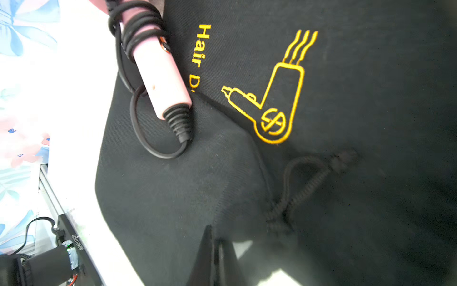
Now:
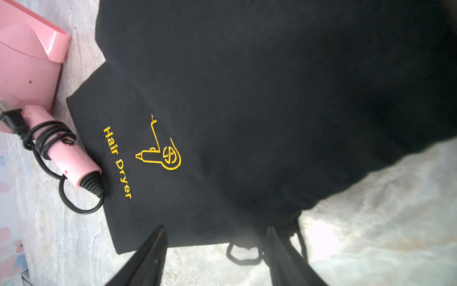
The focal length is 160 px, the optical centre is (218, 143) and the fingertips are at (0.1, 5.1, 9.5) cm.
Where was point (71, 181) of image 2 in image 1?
[154, 104]
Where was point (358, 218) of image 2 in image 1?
out of view
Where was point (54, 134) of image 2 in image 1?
[150, 26]
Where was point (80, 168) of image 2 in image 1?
[171, 92]
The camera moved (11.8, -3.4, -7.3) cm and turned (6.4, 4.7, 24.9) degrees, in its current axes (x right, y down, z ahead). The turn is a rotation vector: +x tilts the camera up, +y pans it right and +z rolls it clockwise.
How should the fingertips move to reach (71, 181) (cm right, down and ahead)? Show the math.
Same point in image 1: (154, 104)
Lens distortion: small
With the camera's turn undone = (154, 104) rotated by (-6.4, -4.7, -24.9) degrees = (132, 155)
Disparity in x = 132 - 71 = 61 px
Pixels from centre = 132 - 218 = -86 px
Depth = (focal length · move right - pixels from centre · move ahead) / disparity = (160 · 11.8 - (-86) · (-7.3)) / 61 = (1888 - 627.8) / 61 = 1260.2 / 61 = 20.7 cm
Right of the camera ≈ -19.0 cm
Down from the camera ≈ 4.6 cm
Offset = (right, down, depth) - fingertips = (-19.0, 4.6, 20.7) - (0.1, 5.1, 9.5) = (-19.1, -0.5, 11.2) cm
Between the fingers? no
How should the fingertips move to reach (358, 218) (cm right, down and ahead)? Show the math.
Same point in image 1: out of view, so can't triangulate
Depth by eye ≈ 10.9 cm
Right of the camera ≈ 9.6 cm
Down from the camera ≈ 4.8 cm
Offset = (right, down, depth) - fingertips = (9.6, 4.8, 10.9) - (0.1, 5.1, 9.5) = (9.5, -0.3, 1.4) cm
Between the fingers? no
